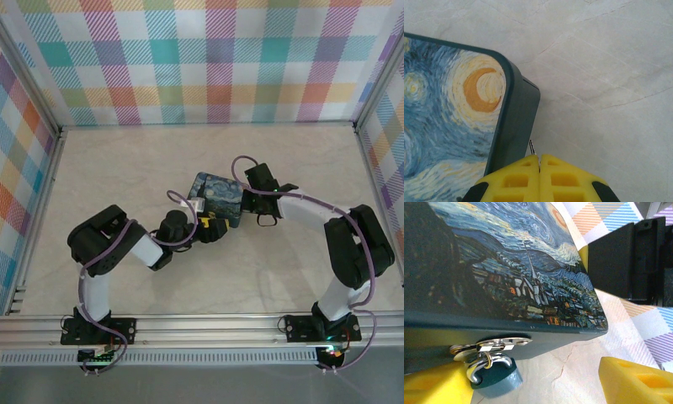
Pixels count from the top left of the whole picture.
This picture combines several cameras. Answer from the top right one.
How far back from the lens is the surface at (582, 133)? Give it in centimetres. Roughly 13.5cm
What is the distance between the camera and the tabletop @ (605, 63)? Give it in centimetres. Roughly 13.4cm
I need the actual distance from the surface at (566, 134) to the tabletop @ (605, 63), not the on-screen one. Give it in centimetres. Roughly 6.7cm
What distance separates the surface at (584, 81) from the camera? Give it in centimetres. Roughly 13.7cm
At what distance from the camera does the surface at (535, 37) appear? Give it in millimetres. Roughly 148mm
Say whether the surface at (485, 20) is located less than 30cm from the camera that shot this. Yes
